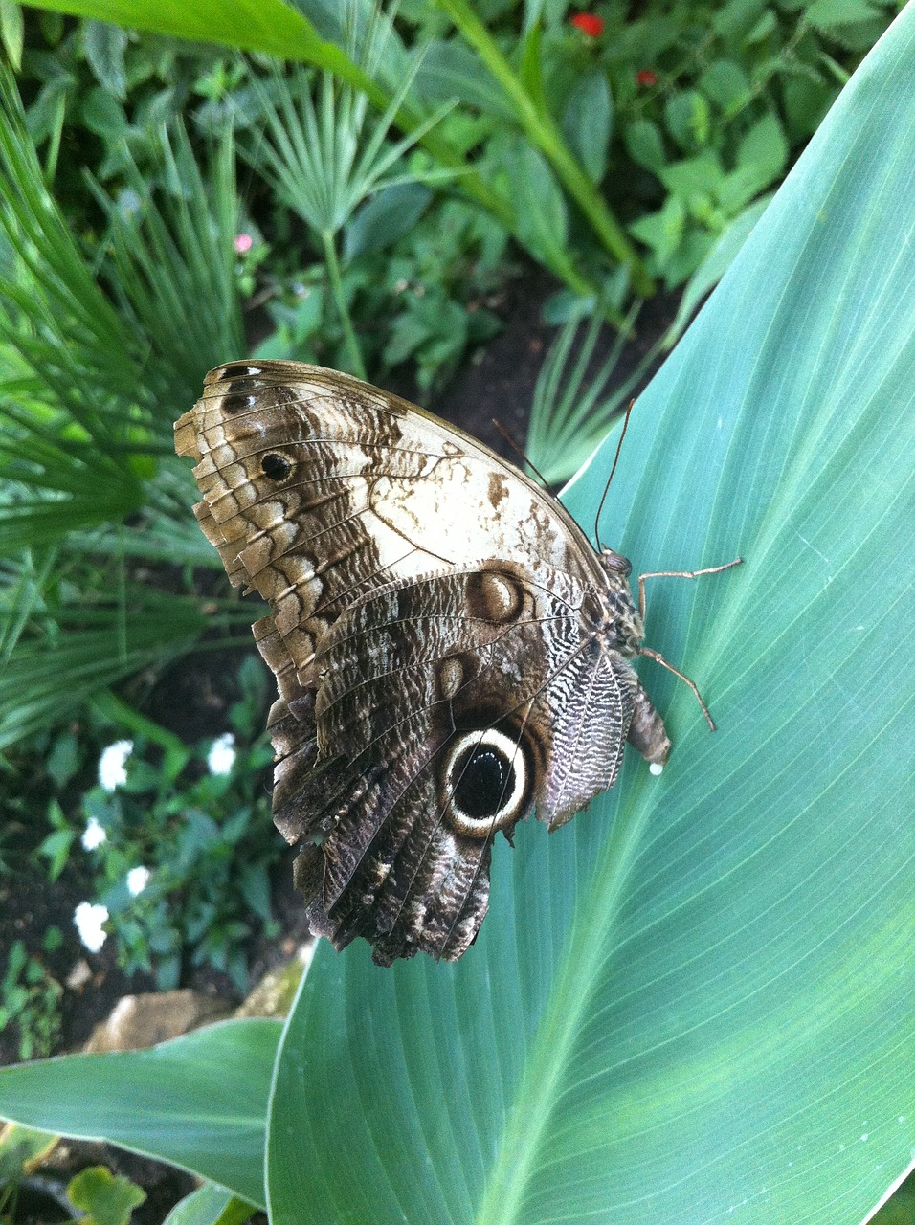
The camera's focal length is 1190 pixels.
The z-distance from the camera to the owl butterfly at x=411, y=646 is 215 mm.
The spot at x=570, y=745 is at a depth of 218 mm.
Taking depth into account, the owl butterfly at x=411, y=646 and the spot at x=760, y=859 are 71 mm apart.
Looking through the camera, the spot at x=760, y=859 is about 201 mm away.
